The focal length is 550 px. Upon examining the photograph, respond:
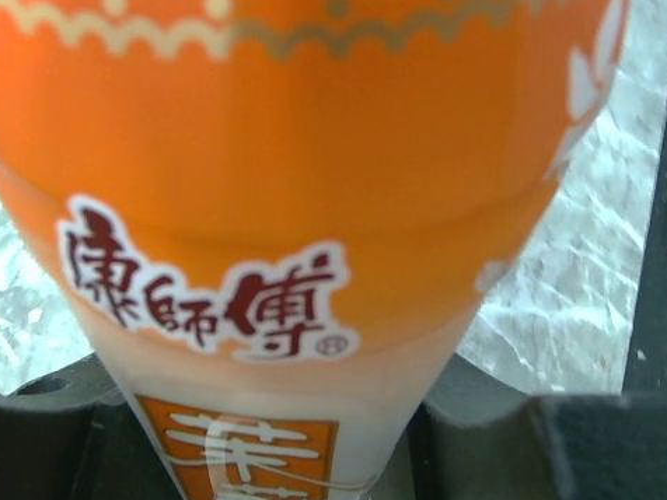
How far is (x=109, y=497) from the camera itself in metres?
0.062

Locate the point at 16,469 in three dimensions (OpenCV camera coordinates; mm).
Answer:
(-28, 19, 48)

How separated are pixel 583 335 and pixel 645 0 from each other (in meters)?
0.215

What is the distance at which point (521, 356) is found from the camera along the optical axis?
0.773ft

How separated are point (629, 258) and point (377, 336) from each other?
23.5cm

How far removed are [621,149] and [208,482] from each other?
0.877 feet

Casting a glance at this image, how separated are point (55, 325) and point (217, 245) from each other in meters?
0.243

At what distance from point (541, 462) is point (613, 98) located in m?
0.302

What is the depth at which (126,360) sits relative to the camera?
0.062 meters

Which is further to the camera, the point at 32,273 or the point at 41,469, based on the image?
the point at 32,273

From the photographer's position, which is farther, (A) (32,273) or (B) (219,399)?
(A) (32,273)

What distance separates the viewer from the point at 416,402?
70mm

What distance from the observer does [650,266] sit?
0.829 ft

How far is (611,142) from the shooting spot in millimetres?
279

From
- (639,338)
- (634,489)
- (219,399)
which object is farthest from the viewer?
(639,338)

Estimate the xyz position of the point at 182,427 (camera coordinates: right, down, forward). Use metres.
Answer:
(-0.019, 0.023, 0.070)

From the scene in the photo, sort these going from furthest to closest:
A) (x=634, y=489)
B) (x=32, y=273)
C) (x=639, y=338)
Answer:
(x=32, y=273)
(x=639, y=338)
(x=634, y=489)

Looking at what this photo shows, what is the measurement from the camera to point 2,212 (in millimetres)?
282

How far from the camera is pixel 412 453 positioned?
6.5 centimetres

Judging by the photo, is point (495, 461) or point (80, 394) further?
point (80, 394)

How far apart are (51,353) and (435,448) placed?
240mm

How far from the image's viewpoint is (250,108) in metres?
0.040

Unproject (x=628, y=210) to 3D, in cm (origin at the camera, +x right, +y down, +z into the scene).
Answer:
(13.9, -1.9, 26.2)
